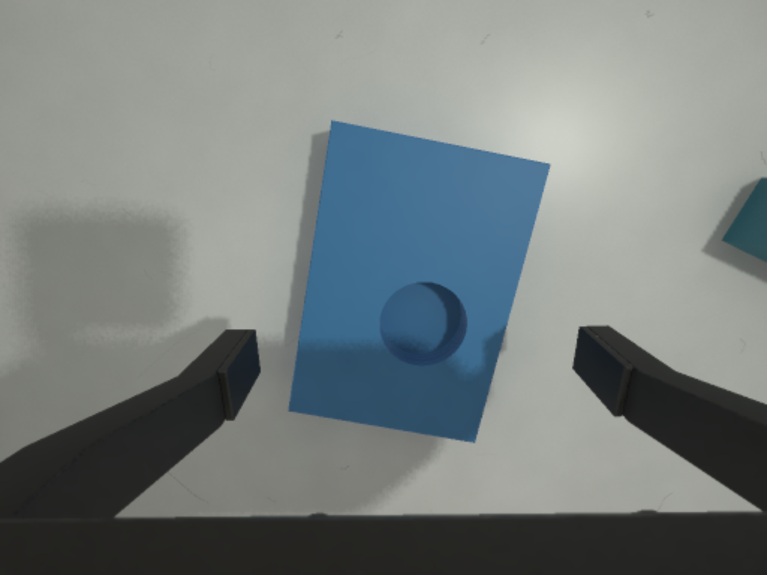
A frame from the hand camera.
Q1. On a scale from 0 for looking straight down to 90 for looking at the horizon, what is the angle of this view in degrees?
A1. about 13 degrees

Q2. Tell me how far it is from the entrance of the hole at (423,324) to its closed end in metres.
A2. about 0.012 meters

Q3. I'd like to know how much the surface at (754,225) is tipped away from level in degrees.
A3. about 90 degrees

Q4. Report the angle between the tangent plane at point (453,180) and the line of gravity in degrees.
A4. about 90 degrees

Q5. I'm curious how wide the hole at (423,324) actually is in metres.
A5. about 0.033 meters

